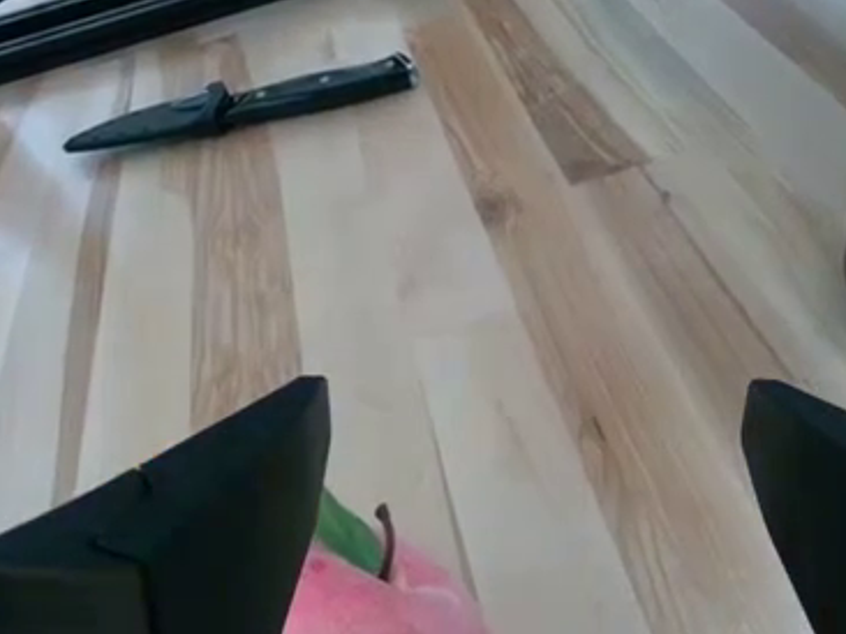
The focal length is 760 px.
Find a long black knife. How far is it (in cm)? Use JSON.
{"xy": [206, 114], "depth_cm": 41.5}
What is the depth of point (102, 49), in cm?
52.6
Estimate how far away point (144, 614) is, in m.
0.059
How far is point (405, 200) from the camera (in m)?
0.354
